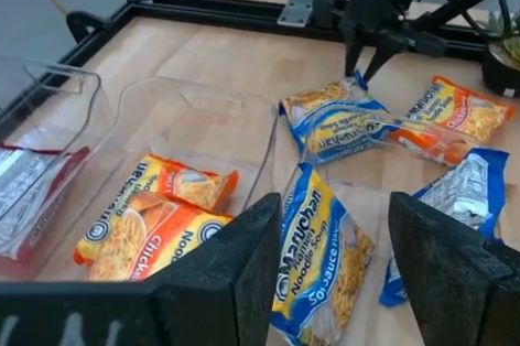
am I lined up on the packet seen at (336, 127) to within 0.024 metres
no

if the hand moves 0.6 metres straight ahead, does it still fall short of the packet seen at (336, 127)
no

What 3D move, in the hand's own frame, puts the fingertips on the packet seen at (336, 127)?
right: 0.021 metres, down: 0.052 metres, forward: 0.270 metres

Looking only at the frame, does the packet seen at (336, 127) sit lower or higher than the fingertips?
higher

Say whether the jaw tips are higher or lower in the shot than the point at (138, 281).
higher

